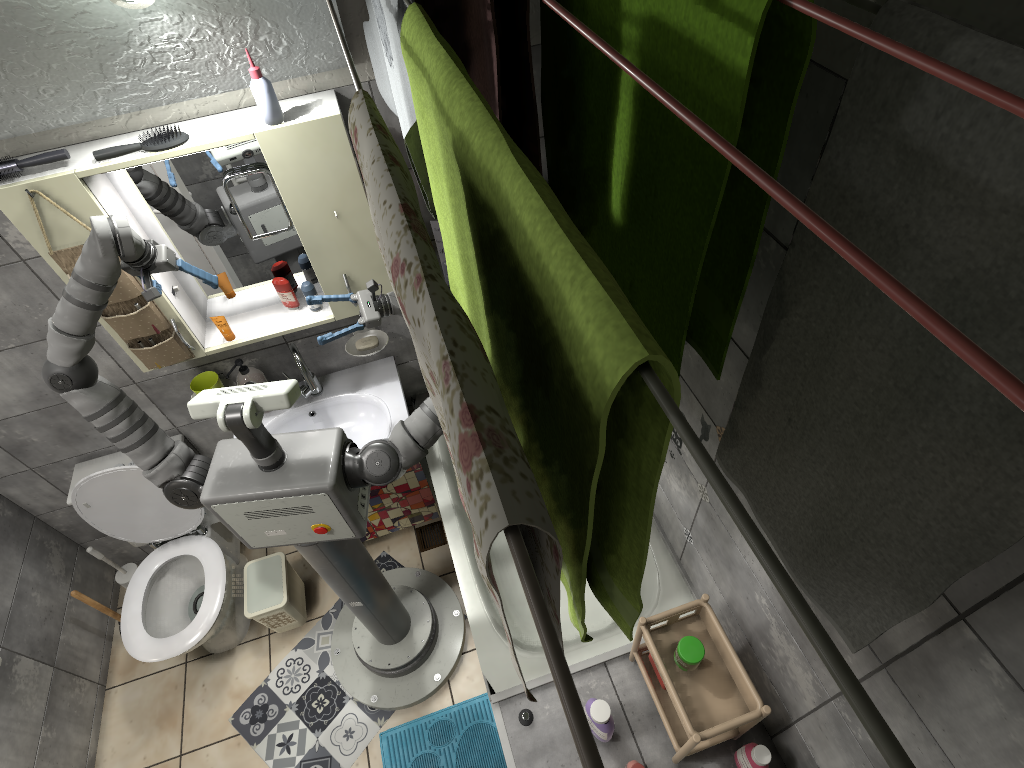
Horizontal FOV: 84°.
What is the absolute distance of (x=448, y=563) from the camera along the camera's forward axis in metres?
2.51

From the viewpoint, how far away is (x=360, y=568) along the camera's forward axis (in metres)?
1.71

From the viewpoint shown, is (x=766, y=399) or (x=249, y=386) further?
(x=249, y=386)

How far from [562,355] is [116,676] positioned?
2799mm

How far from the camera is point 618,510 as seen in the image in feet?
1.79

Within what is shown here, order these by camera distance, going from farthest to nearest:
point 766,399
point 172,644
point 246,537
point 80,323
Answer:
1. point 172,644
2. point 246,537
3. point 80,323
4. point 766,399

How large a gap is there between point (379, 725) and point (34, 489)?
1.54m

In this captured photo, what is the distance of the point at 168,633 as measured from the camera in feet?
7.04

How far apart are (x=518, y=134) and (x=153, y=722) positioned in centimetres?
254.3

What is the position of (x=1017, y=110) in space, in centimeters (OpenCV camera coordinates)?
(27.4, -14.8, 30.9)

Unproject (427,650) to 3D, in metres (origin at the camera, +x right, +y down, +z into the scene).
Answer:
(-0.325, 1.025, 2.188)

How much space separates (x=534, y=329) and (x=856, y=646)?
0.69 m

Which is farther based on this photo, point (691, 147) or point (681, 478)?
point (681, 478)

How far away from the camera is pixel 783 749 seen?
1.44 metres

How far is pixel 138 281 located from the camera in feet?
4.86

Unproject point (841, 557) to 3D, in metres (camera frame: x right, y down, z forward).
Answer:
(0.426, 0.224, 0.735)

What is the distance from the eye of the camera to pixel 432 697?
217.1 centimetres

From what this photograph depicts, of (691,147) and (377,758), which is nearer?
(691,147)

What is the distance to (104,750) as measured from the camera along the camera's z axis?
214.8 cm

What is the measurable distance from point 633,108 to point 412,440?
0.91 meters

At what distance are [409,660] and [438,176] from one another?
1.88 m

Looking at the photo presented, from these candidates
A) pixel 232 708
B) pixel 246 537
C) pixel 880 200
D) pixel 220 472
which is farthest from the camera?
pixel 232 708

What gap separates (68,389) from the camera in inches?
47.84
